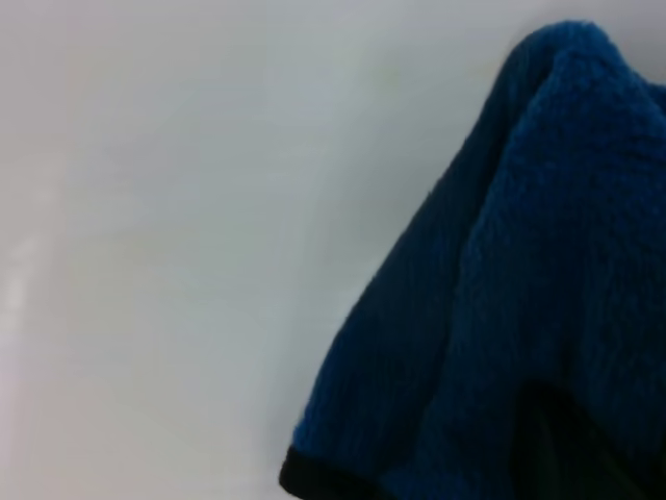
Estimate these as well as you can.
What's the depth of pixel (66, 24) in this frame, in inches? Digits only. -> 6.4
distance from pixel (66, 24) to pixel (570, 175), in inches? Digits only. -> 5.1
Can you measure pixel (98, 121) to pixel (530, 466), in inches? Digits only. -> 5.1
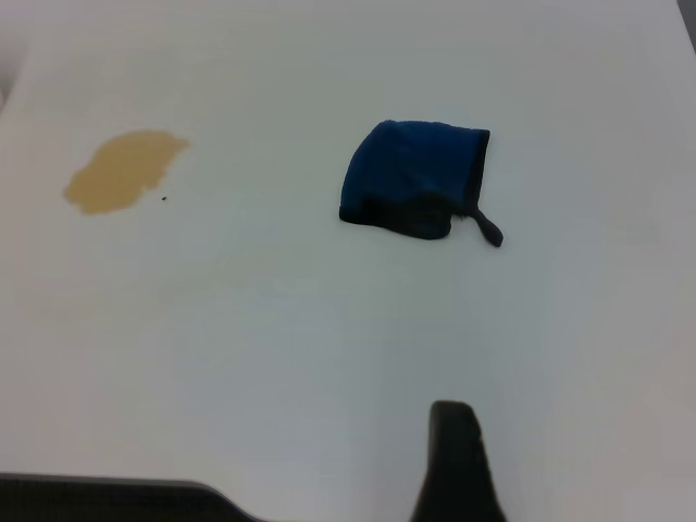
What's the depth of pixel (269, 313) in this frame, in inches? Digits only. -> 21.0
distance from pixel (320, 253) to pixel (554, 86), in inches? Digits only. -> 12.1
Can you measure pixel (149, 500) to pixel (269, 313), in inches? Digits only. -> 6.4
